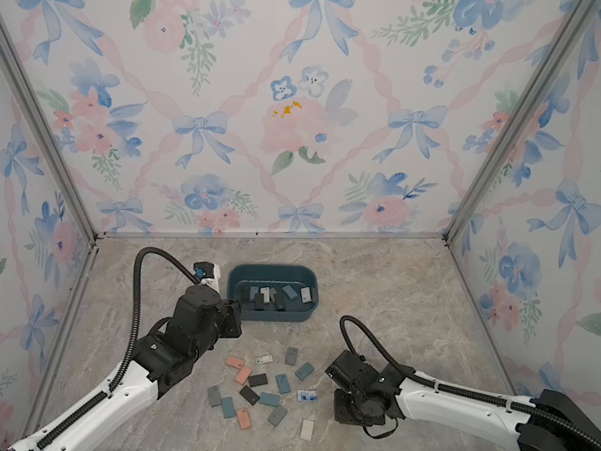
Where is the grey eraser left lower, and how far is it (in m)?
(214, 395), 0.898 m
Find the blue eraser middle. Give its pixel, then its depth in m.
(282, 382), 0.915 m
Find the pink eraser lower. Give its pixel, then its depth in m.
(243, 375), 0.925 m
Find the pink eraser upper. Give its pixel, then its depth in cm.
(239, 362), 94.5 cm
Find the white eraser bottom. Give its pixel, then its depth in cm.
(307, 427), 84.5 cm
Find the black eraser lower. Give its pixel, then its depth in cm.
(250, 395), 89.3 cm
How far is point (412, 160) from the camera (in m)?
1.053
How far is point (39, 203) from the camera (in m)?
0.986
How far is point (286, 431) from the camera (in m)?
0.845
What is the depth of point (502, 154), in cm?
99.4
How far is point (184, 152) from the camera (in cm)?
103.4
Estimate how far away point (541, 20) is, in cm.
78.7
